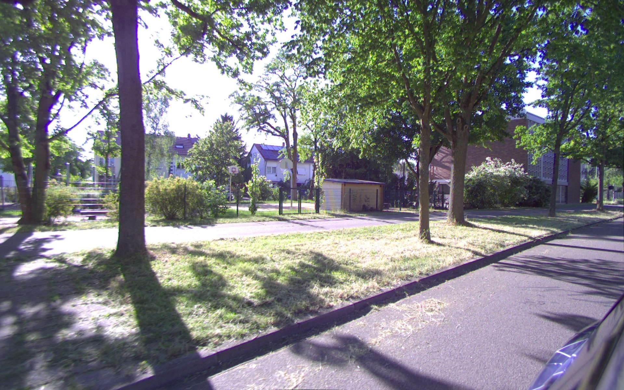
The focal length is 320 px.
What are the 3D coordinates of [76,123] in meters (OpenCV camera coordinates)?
(-8.93, -2.51, 12.45)

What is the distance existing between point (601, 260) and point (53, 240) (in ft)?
44.6

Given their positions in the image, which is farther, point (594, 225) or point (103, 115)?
point (103, 115)

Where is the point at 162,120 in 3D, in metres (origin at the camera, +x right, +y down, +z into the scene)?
(-15.72, -7.35, 34.90)

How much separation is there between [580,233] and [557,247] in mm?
5041

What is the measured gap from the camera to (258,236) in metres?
9.57

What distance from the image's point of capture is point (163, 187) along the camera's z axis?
13.9 m

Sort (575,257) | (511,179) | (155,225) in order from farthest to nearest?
(511,179)
(155,225)
(575,257)

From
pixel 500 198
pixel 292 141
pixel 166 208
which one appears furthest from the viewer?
pixel 292 141

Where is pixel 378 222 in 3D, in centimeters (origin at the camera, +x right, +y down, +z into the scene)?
(322, 135, 1469)

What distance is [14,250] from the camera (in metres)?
7.15

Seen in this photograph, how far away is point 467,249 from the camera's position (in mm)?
7954

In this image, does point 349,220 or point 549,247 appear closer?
point 549,247

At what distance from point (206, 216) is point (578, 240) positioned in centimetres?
1544

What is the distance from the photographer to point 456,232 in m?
10.5

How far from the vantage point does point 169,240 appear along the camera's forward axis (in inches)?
325

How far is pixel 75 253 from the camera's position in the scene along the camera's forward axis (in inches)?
269

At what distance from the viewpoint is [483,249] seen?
8.23 meters

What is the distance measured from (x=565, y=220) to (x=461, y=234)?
1078 centimetres

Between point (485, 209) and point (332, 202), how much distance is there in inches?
513

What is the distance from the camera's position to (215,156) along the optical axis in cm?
3601

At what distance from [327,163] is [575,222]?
25.6 m

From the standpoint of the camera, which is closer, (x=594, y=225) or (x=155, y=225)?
(x=155, y=225)
